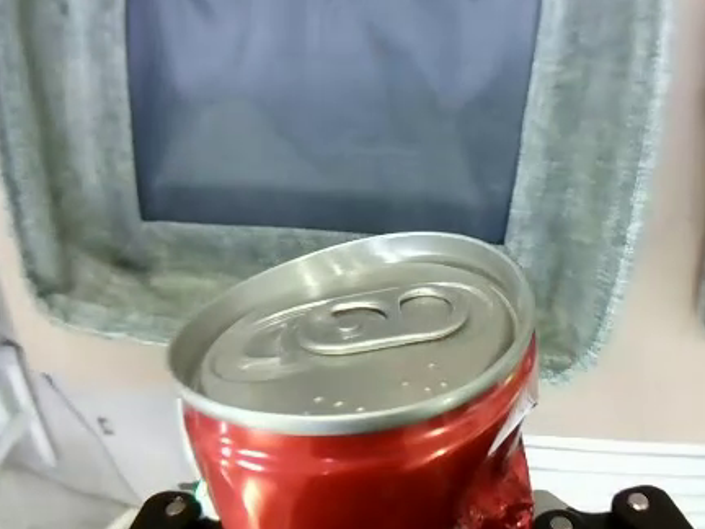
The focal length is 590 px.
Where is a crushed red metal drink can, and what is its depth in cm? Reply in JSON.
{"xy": [336, 441], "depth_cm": 8.8}
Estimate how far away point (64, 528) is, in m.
1.97
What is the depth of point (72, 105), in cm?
28.1
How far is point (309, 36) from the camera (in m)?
0.27
